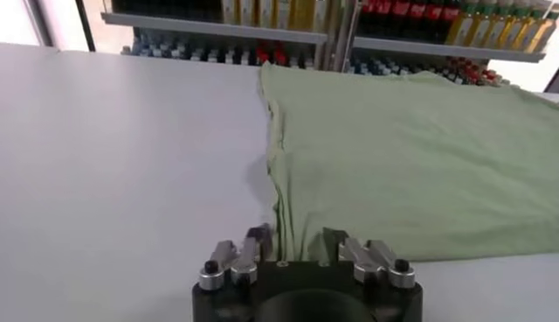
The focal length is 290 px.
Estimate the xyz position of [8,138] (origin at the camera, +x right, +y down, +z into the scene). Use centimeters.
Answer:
(-28.2, -2.8, 29.7)

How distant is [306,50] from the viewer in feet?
4.529

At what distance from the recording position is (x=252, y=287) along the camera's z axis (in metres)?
0.158

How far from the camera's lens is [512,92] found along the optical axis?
0.573 meters

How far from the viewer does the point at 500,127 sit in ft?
1.423

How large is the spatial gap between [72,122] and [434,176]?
41.4 cm

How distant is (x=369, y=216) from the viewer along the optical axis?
246mm

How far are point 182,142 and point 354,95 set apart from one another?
29.3cm

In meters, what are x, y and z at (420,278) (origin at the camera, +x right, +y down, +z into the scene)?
(0.103, 0.082, 0.208)

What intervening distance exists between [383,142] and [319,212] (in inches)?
6.72

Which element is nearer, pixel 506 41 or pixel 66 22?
pixel 506 41

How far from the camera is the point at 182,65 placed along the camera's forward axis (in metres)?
0.516

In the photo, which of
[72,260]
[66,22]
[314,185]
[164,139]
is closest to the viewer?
[72,260]

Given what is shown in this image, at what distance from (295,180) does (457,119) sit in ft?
1.063

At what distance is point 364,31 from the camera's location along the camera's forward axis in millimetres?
1194

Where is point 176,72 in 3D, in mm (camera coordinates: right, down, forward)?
(-175, -158, 487)

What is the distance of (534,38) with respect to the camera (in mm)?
1228

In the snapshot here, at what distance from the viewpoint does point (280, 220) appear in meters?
0.225

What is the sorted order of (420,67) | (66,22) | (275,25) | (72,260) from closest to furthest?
(72,260)
(275,25)
(420,67)
(66,22)

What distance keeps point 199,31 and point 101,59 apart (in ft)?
2.361

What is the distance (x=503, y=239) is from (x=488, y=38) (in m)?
1.354

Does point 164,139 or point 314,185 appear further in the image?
point 164,139
